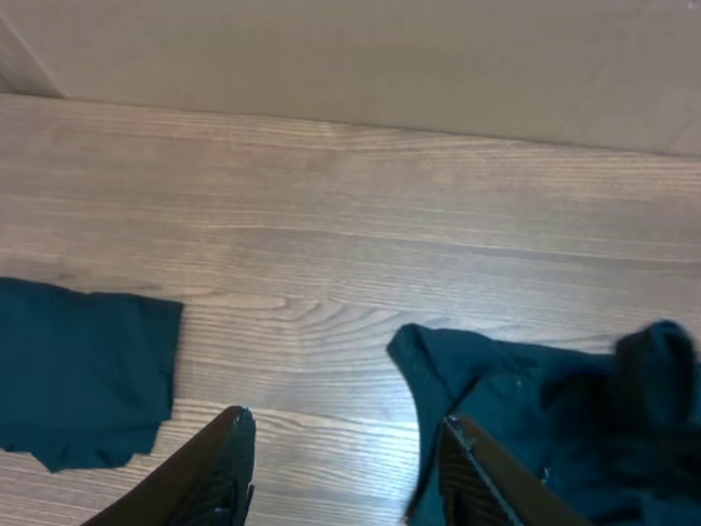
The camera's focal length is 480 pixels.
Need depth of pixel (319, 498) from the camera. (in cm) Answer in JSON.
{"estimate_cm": 46.4}
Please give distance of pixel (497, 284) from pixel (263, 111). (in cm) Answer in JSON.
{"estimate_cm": 37.8}
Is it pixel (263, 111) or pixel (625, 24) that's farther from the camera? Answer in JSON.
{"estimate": "pixel (263, 111)"}
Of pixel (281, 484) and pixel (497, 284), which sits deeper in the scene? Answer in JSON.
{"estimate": "pixel (497, 284)"}
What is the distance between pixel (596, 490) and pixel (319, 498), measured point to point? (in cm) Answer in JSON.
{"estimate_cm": 27.4}
